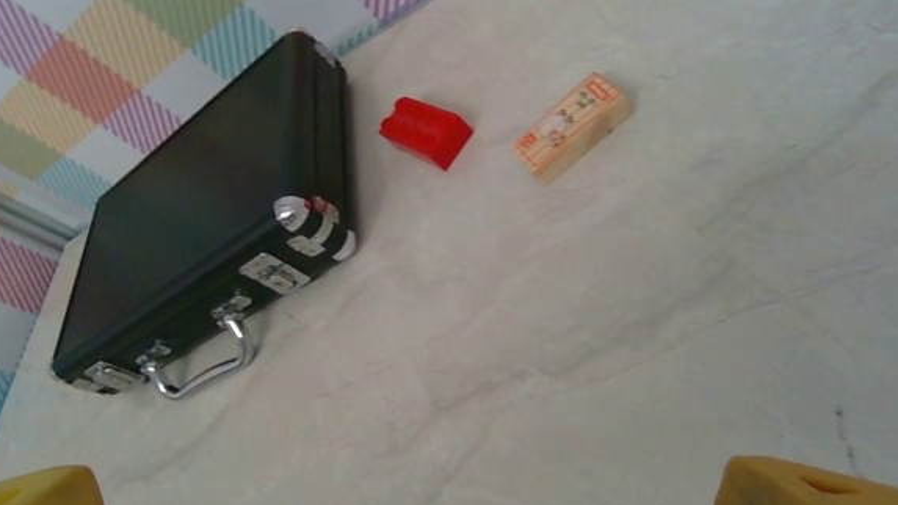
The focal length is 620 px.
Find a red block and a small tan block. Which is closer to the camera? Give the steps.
Red block: pixel (428, 132), depth ≈ 39.0 cm
Small tan block: pixel (574, 126), depth ≈ 32.1 cm
Compare the depths: 32.1 < 39.0
Closer to the camera: small tan block
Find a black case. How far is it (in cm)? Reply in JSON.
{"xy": [201, 286], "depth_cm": 41.9}
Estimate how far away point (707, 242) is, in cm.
26.2
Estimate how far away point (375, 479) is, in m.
0.321
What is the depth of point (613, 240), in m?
0.292
